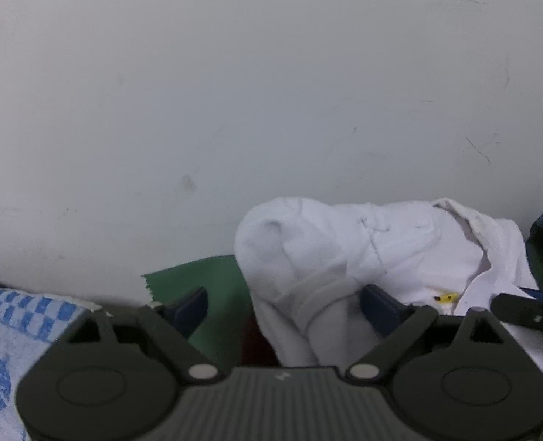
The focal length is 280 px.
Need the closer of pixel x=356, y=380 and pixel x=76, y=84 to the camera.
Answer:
pixel x=356, y=380
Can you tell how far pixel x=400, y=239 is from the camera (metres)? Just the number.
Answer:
0.149
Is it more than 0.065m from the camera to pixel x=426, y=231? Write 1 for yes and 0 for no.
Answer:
1
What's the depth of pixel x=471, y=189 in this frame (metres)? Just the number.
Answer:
0.227
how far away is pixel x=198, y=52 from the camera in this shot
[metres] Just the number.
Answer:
0.152
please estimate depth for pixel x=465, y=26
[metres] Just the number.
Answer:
0.137
